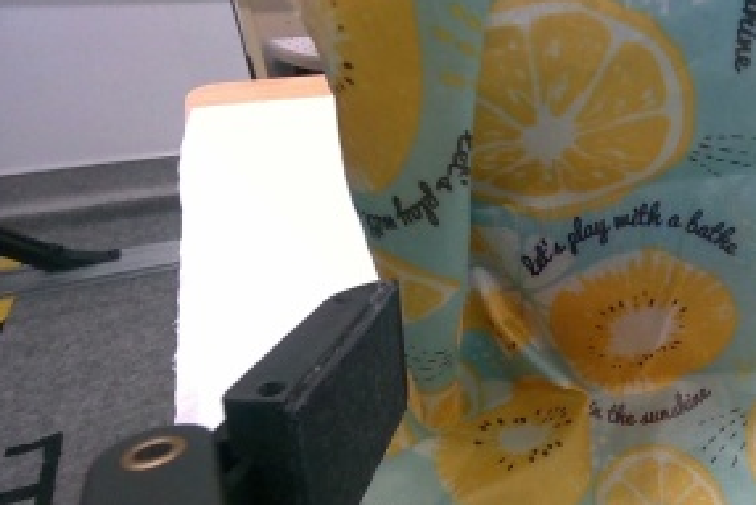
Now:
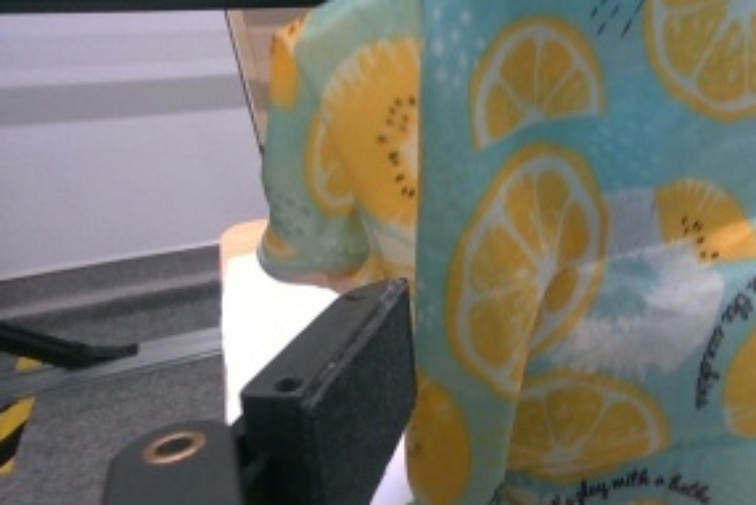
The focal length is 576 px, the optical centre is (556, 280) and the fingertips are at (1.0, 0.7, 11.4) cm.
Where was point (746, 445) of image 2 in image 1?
out of view
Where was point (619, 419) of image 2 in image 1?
[630, 73]
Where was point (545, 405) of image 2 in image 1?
[529, 41]
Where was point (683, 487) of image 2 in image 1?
[704, 229]
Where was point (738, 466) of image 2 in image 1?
out of view
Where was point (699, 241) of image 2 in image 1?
out of view
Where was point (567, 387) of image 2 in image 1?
[561, 9]
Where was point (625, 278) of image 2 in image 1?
out of view
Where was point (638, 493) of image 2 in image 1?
[646, 236]
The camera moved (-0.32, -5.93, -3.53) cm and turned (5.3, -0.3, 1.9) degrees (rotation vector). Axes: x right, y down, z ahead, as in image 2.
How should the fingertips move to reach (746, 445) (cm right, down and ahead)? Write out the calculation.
In image 1: out of view, so can't triangulate
Estimated depth: about 15.2 cm
Right of the camera = (x - centre x) * depth / focal length = (746 - 556) * 15.2 / 576 = 5.0 cm
Down from the camera = (y - centre y) * depth / focal length = (445 - 280) * 15.2 / 576 = 4.4 cm
From the fingertips = (right, down, depth) - fingertips = (5.0, 4.4, 15.2) - (1.0, 0.7, 11.4) = (4.0, 3.7, 3.8) cm
Between the fingers? no
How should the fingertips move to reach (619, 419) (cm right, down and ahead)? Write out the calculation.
In image 1: (630, 73)
Lens distortion: small
With the camera's turn undone = (630, 73) rotated by (-5.3, 0.3, -1.9) degrees = (625, 129)
Disparity in y = 129 - 419 = -290 px
Pixels from centre = 129 - 280 = -151 px
Depth = (focal length * move down - pixels from centre * move ahead) / disparity = (576 * (-5.93) - (-151) * (-3.53)) / (-290) = (-3415.68 - 533.03) / (-290) = -3948.71 / (-290) = 13.6 cm
Right of the camera = (x - centre x) * depth / focal length = (619 - 556) * 13.6 / 576 = 1.5 cm
Down from the camera = (y - centre y) * depth / focal length = (419 - 280) * 13.6 / 576 = 3.3 cm
From the fingertips = (right, down, depth) - fingertips = (1.5, 3.3, 13.6) - (1.0, 0.7, 11.4) = (0.5, 2.6, 2.2) cm
Between the fingers? no
